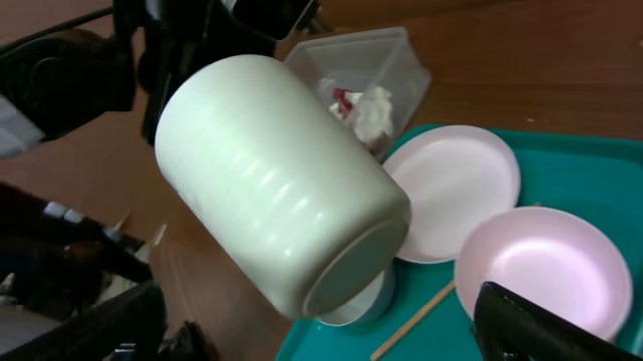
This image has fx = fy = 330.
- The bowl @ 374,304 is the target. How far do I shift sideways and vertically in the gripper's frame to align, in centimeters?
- The gripper should go 5.8 cm right and 19.2 cm down.
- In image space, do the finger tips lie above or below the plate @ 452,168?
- In the picture, the finger tips are below the plate @ 452,168.
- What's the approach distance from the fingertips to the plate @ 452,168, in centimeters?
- The plate @ 452,168: 30.9 cm.
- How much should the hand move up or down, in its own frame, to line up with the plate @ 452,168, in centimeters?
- Move the gripper 8.8 cm down.
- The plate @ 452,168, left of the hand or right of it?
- The plate @ 452,168? right.
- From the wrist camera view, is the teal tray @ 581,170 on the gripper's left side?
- No
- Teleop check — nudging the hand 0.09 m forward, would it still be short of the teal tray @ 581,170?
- Yes
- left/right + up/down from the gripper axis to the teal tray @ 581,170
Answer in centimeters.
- It's 25.8 cm right and 5.4 cm down.
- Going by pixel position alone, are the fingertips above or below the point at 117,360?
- In the image, the fingertips are above the point at 117,360.
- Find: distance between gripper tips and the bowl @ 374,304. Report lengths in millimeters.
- Around 274 mm to the bowl @ 374,304.
